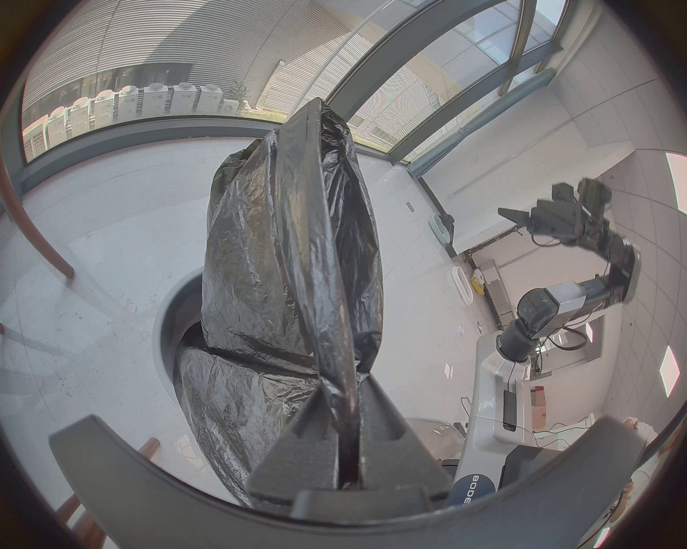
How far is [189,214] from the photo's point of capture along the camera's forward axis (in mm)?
417

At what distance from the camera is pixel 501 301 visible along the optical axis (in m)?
2.736

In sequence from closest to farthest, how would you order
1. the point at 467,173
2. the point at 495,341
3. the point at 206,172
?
the point at 495,341 < the point at 206,172 < the point at 467,173

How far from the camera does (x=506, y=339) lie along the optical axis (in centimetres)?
32.7

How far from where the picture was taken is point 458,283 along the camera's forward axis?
177.4cm

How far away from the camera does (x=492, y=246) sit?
103.09 inches

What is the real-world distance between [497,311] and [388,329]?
11.157 ft

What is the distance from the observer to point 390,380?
2.184 feet

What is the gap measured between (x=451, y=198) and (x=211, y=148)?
3.163 meters

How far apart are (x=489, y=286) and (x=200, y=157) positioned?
392.7 cm

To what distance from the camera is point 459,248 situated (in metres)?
2.095

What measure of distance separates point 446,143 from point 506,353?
2887 millimetres

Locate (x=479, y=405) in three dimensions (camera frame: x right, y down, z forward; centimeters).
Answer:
(26.1, 25.0, 25.8)

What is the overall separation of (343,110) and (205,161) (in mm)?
756

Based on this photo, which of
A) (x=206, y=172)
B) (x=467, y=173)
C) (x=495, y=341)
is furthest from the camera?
(x=467, y=173)

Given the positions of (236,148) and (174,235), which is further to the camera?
(236,148)

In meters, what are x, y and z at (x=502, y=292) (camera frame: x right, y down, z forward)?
(2.856, 0.332, 2.682)

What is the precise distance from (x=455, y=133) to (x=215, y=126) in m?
2.902

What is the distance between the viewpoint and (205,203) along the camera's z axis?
461 millimetres

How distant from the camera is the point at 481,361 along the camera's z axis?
1.089ft

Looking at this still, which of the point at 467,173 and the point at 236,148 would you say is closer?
the point at 236,148

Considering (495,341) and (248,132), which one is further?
(248,132)

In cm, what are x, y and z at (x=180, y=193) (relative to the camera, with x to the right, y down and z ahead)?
(-47.9, -24.1, 41.2)
